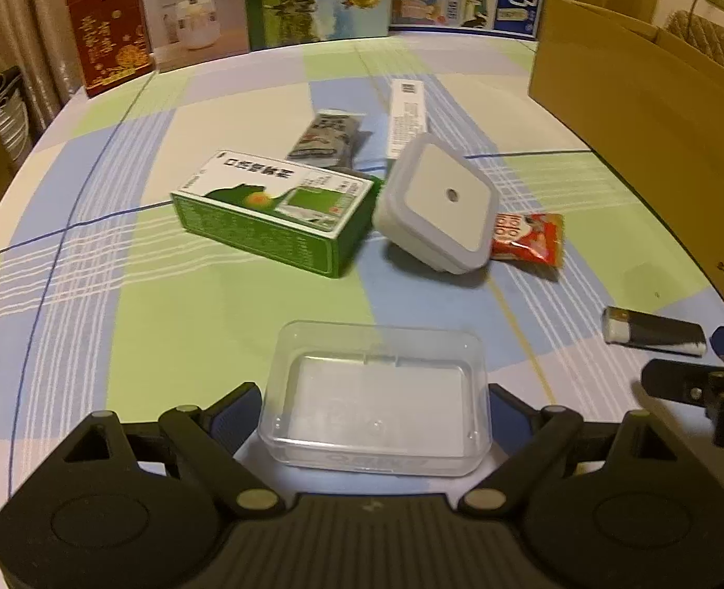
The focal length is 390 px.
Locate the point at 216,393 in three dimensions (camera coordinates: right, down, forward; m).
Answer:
(-0.070, 0.047, 0.173)

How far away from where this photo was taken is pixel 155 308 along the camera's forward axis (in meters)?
0.20

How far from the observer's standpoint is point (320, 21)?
0.45m

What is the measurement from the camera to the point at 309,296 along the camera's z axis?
20.9cm

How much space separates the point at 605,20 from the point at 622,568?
38.1 centimetres

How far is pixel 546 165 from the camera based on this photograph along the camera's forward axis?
29.5 centimetres

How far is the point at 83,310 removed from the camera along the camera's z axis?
0.660ft

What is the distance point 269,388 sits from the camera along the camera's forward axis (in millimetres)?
164

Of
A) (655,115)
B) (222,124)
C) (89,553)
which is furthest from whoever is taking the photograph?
(222,124)

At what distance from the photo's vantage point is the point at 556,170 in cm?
29.1

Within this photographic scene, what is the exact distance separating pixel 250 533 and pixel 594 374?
18.8 cm

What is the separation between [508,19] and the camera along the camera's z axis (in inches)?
19.98

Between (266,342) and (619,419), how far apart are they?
186 mm

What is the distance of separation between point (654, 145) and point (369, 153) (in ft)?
0.79

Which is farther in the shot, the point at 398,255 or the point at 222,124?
the point at 222,124

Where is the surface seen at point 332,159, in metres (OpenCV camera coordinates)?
(-0.020, -0.089, 0.247)

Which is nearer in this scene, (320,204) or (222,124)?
(320,204)

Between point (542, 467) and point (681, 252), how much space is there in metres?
0.28

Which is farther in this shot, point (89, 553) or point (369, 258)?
point (369, 258)

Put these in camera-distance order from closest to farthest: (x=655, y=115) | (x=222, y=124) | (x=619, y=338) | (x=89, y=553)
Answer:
1. (x=89, y=553)
2. (x=619, y=338)
3. (x=655, y=115)
4. (x=222, y=124)

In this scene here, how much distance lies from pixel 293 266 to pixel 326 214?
1.45 inches

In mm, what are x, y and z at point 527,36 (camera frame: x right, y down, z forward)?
(290, -458, 535)

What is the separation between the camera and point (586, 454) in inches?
3.26
